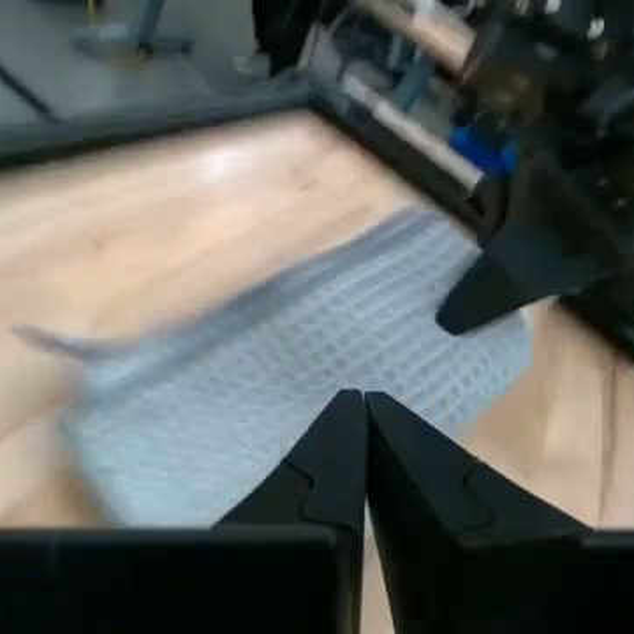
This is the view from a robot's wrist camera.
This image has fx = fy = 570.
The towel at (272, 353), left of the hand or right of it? left
